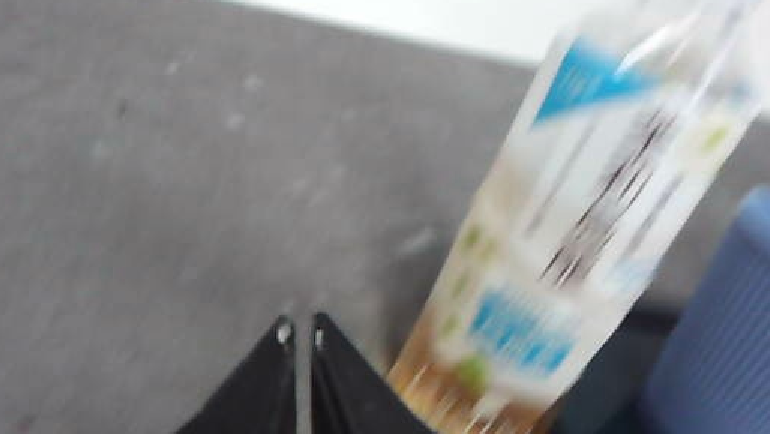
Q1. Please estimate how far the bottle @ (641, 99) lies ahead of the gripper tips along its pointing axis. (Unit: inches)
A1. approximately 3.2in

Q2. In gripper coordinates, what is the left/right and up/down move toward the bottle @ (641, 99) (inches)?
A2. 3.7in right, then 0.9in up

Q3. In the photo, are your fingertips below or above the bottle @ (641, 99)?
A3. below

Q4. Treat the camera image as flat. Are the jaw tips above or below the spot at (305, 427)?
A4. above

